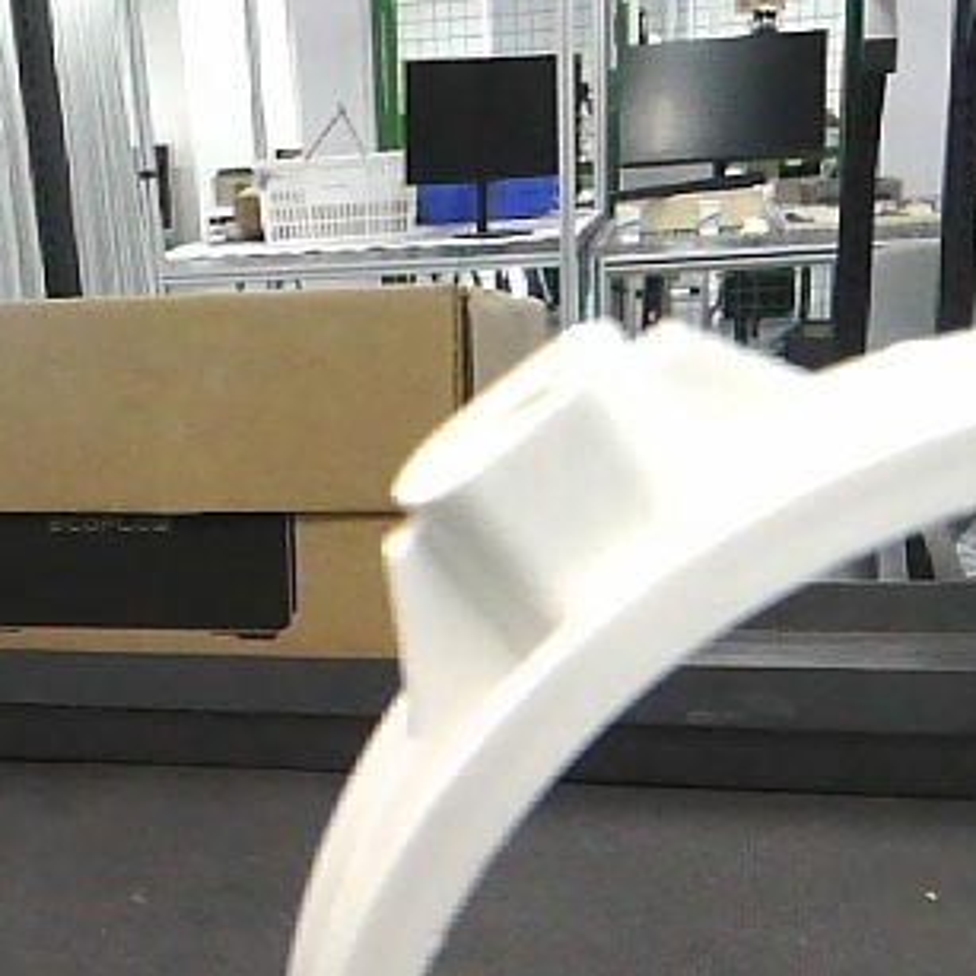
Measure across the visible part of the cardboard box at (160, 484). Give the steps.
Actual size ~ 21.8 cm
Edge pixels: (153, 300), (167, 649)
Size in the image = sqrt((167 - 153)**2 + (649 - 300)**2) = 349 px
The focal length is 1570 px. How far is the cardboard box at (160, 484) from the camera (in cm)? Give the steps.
Distance from the camera = focal length * actual size / size in the image = 1570 * 21.8 / 349 = 98.1 cm
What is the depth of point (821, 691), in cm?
88.3
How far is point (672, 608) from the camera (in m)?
0.087
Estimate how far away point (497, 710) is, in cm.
8.9
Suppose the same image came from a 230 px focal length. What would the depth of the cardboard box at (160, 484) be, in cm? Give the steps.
Distance from the camera = focal length * actual size / size in the image = 230 * 21.8 / 349 = 14.4 cm
